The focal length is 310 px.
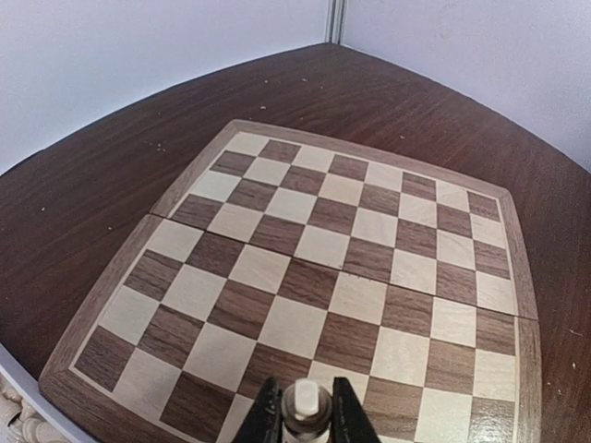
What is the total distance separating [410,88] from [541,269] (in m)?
0.356

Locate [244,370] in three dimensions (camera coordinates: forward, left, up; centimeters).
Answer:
(14.5, 3.0, -7.0)

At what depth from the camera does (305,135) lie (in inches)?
11.19

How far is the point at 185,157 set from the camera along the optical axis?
0.293 meters

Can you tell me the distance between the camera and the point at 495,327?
16.4 centimetres

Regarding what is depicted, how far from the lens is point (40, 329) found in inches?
6.41

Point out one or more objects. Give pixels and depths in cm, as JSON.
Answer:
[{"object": "board", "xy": [277, 268], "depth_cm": 18.6}]

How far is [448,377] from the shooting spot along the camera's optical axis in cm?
14.4

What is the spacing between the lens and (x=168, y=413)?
0.126 meters

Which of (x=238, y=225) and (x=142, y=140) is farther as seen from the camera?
(x=142, y=140)

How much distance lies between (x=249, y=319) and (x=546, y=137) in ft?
1.809

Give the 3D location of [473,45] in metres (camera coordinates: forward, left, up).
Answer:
(0.447, -0.313, 0.342)

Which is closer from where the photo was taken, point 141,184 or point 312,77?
point 141,184

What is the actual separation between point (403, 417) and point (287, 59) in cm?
55.1

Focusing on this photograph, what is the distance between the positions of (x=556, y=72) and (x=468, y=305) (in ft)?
1.593

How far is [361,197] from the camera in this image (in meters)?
0.231

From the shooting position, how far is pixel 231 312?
0.165 m

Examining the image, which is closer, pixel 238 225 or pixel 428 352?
pixel 428 352
